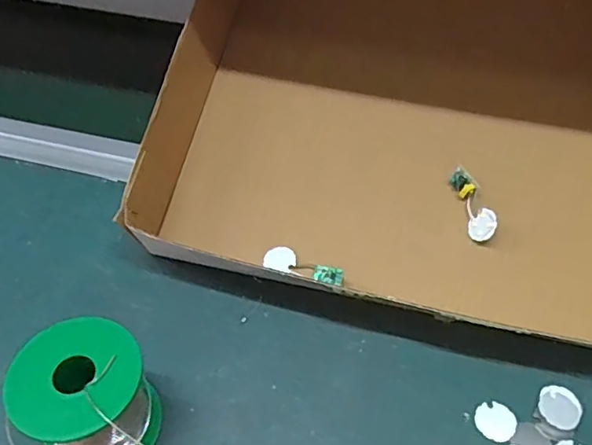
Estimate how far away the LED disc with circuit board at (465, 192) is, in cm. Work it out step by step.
Edge pixels: (459, 166), (487, 241)
Physical size ≈ 6.1 cm
Size in the image = √((487 - 459)² + (241 - 166)²) = 80 px
Focal length ≈ 550 px
Distance = focal length · physical size / size in the image = 550 · 6.1 / 80 = 41.9 cm
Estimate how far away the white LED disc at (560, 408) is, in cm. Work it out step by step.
Edge pixels: (561, 386), (561, 430)
Physical size ≈ 2.8 cm
Size in the image = 430 - 386 = 44 px
Distance = focal length · physical size / size in the image = 550 · 2.8 / 44 = 35.0 cm
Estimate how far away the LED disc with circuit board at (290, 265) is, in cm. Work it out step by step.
Edge pixels: (264, 254), (343, 276)
Physical size ≈ 6.1 cm
Size in the image = √((343 - 264)² + (276 - 254)²) = 82 px
Distance = focal length · physical size / size in the image = 550 · 6.1 / 82 = 40.9 cm
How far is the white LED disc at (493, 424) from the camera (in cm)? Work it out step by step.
Edge pixels: (473, 421), (517, 421)
Physical size ≈ 2.7 cm
Size in the image = 517 - 473 = 44 px
Distance = focal length · physical size / size in the image = 550 · 2.7 / 44 = 33.8 cm
